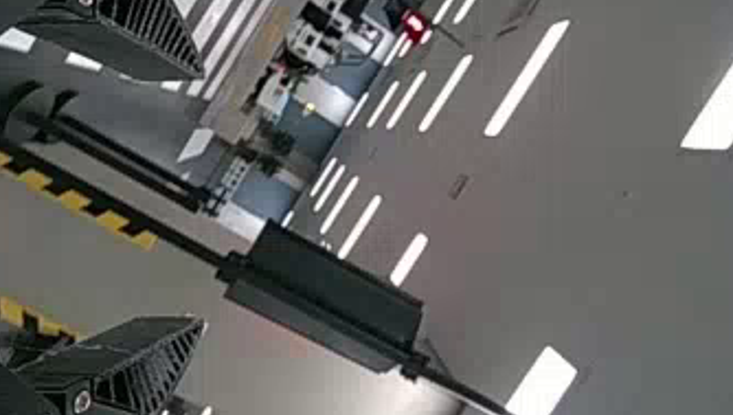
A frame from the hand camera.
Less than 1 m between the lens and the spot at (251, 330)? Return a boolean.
False
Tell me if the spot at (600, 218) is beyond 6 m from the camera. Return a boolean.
False
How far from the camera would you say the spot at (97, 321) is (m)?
About 2.2 m
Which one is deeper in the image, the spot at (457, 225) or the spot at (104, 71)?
The spot at (457, 225)
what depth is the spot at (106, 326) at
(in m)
About 2.3 m
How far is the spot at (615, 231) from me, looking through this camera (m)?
About 2.3 m
